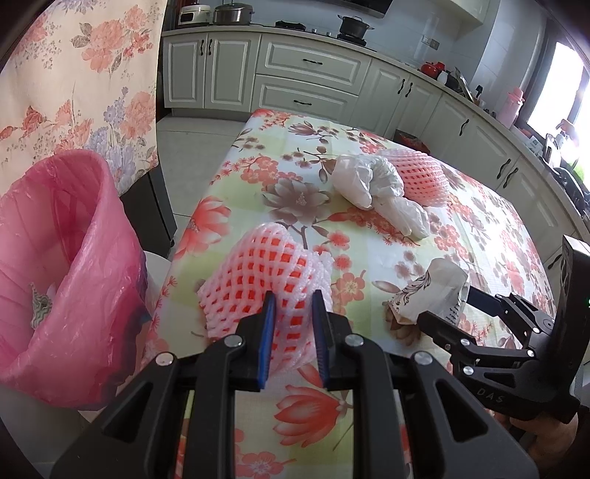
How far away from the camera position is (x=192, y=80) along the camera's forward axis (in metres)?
1.259

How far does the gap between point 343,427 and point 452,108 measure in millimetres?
1734

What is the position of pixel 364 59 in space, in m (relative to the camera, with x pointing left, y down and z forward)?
(-0.465, -1.213, 1.084)

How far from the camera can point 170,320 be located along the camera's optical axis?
0.502 feet

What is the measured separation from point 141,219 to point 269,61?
52.24 inches

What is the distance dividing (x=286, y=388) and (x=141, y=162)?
58.9 centimetres

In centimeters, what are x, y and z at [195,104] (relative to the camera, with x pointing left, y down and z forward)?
(77.2, -109.2, 143.4)

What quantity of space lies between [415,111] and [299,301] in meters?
1.808

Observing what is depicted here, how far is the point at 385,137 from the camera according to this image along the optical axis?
5.068 ft

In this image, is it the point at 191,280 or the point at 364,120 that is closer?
the point at 191,280

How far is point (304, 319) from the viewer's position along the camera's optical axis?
118 millimetres

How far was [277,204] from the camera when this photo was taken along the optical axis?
246 millimetres

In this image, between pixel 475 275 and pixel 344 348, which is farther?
pixel 475 275

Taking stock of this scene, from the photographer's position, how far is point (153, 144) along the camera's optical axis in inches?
19.24

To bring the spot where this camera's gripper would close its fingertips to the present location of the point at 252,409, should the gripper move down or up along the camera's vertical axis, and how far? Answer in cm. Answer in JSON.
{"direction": "down", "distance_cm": 8.5}

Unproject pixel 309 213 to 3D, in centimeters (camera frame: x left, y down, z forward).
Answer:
(-1.7, -3.2, 24.7)

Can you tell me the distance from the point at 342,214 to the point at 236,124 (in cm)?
164.6

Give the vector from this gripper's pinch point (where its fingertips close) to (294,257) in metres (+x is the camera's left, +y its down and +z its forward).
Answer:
(-0.001, -0.026, 0.002)

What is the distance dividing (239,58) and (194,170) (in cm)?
86.7

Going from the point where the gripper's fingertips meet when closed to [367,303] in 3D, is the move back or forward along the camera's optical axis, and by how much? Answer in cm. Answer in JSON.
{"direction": "forward", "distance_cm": 6.5}

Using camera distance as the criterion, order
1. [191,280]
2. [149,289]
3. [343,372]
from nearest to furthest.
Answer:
1. [343,372]
2. [191,280]
3. [149,289]

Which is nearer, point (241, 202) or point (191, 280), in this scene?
point (191, 280)

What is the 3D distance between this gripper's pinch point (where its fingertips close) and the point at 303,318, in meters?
0.015

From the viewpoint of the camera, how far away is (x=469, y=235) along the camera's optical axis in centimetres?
29.2

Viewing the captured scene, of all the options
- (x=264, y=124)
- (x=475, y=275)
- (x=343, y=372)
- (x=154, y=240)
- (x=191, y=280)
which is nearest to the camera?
(x=343, y=372)

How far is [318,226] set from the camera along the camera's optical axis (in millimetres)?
238

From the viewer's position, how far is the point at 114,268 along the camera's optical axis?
123 mm
